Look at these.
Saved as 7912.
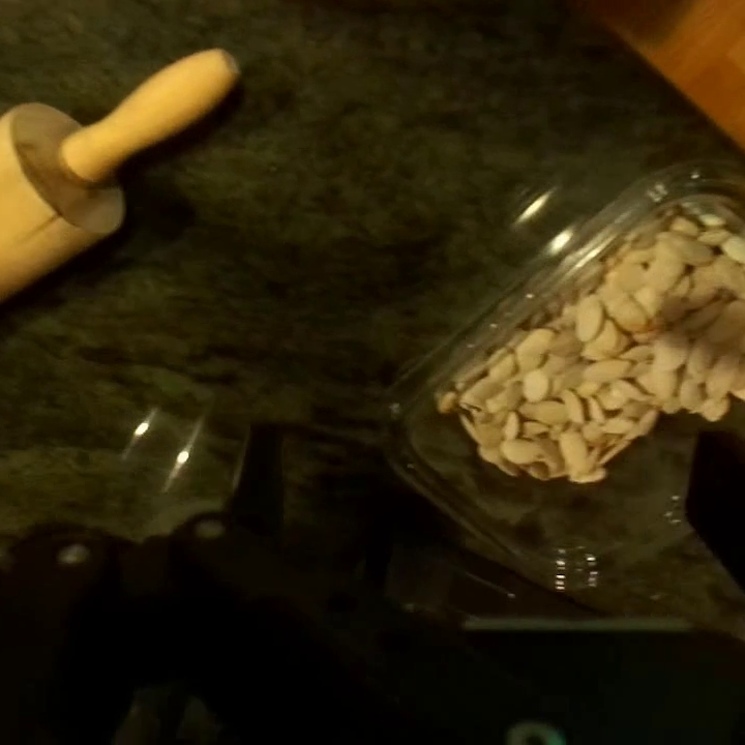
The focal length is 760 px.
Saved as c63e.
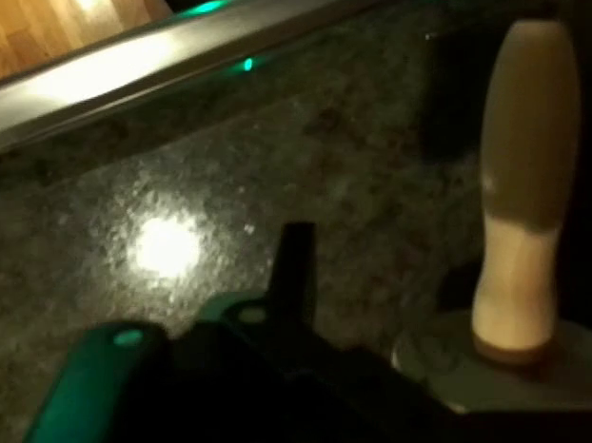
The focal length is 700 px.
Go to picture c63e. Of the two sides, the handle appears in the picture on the right.
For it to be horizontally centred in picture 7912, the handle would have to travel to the right.
